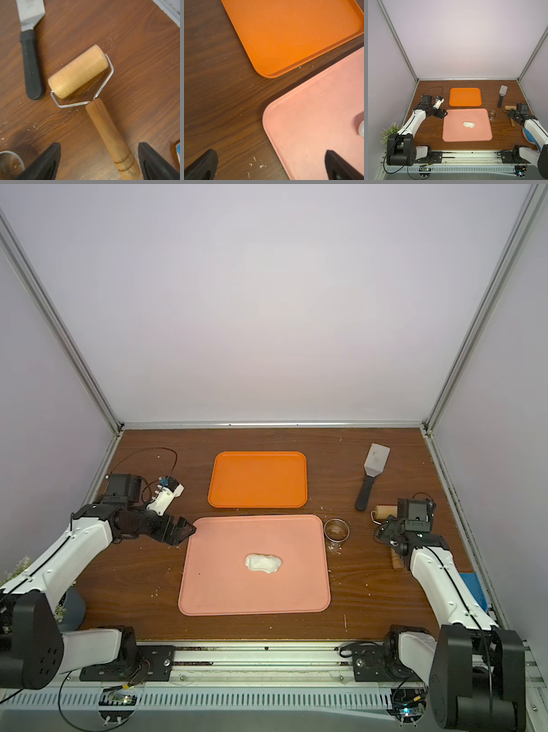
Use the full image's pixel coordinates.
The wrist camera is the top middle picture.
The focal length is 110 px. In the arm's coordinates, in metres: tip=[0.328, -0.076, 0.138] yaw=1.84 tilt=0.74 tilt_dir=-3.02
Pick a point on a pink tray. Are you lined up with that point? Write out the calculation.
Pink tray: at (325, 109)
Spot straight below the gripper: (260, 129)
Gap right in the picture ≈ 0.135 m
Gap up in the picture ≈ 0.033 m
Picture right, in the arm's axes = (cos(yaw), sin(yaw)) = (cos(1.84), sin(1.84)) = (-0.266, 0.964)
Picture up, in the arm's axes = (-sin(yaw), cos(yaw)) = (-0.964, -0.266)
Move = gap right × picture right + gap up × picture up = 0.135 × (-0.266, 0.964) + 0.033 × (-0.964, -0.266) = (-0.068, 0.121) m
Goal = tip + move = (0.328, -0.076) + (-0.068, 0.121) = (0.260, 0.045) m
Length of the move = √((-0.068)² + 0.121²) = 0.139 m
Lined up (within 0.02 m)? 0.139 ≥ 0.02, so no
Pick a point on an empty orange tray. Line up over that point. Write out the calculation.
Empty orange tray: at (291, 22)
Spot straight below the gripper: (260, 129)
Gap right in the picture ≈ 0.067 m
Gap up in the picture ≈ 0.219 m
Picture right, in the arm's axes = (cos(yaw), sin(yaw)) = (cos(1.84), sin(1.84)) = (-0.266, 0.964)
Picture up, in the arm's axes = (-sin(yaw), cos(yaw)) = (-0.964, -0.266)
Move = gap right × picture right + gap up × picture up = 0.067 × (-0.266, 0.964) + 0.219 × (-0.964, -0.266) = (-0.229, 0.006) m
Goal = tip + move = (0.328, -0.076) + (-0.229, 0.006) = (0.099, -0.070) m
Length of the move = √((-0.229)² + 0.006²) = 0.229 m
Lined up already (within 0.02 m)? 0.229 ≥ 0.02, so no
